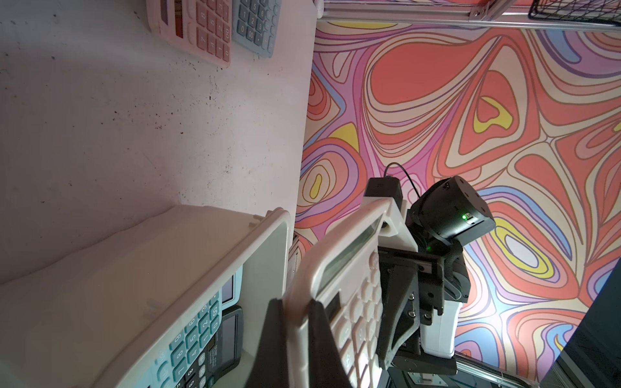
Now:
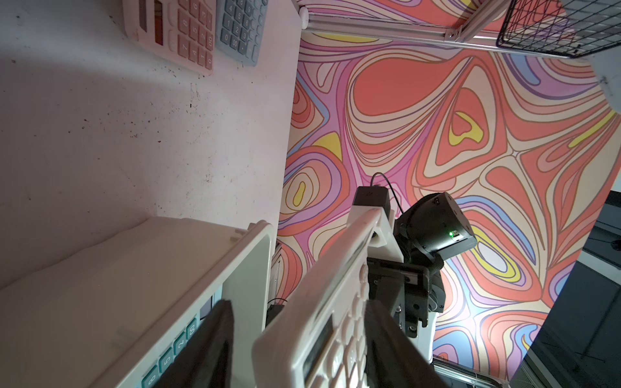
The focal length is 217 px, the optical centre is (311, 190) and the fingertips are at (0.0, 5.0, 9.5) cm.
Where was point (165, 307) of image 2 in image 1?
[190, 282]
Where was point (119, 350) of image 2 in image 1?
[150, 318]
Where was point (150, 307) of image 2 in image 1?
[177, 282]
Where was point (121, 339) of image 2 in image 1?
[150, 309]
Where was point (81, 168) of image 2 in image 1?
[113, 157]
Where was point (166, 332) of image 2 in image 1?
[191, 304]
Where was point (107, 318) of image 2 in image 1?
[139, 290]
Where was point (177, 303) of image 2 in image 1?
[201, 279]
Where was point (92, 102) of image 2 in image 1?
[120, 94]
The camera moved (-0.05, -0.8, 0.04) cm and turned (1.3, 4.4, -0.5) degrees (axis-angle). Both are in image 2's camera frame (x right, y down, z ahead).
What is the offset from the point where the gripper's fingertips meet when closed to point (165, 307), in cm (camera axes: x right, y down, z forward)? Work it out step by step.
Match in image 1: (190, 282)
Lens distortion: small, but non-square pixels can throw off triangulation
Depth by eye: about 13.6 cm
Right of the camera: about -9.2 cm
Down from the camera: about 6.8 cm
Offset = (right, down, depth) - fingertips = (-9.2, 6.8, 13.6) - (0.0, 5.0, 9.5) = (-9.2, 1.8, 4.1) cm
Between the fingers? no
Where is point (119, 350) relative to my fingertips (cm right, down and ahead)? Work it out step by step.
Match in image 1: (150, 318)
Lens distortion: small, but non-square pixels can throw off triangulation
Depth by eye: about 11.1 cm
Right of the camera: about -9.9 cm
Down from the camera: about 7.6 cm
Offset = (right, down, depth) - fingertips = (-9.9, 7.6, 11.1) - (0.0, 5.0, 9.5) = (-9.9, 2.6, 1.6) cm
Between the fingers? no
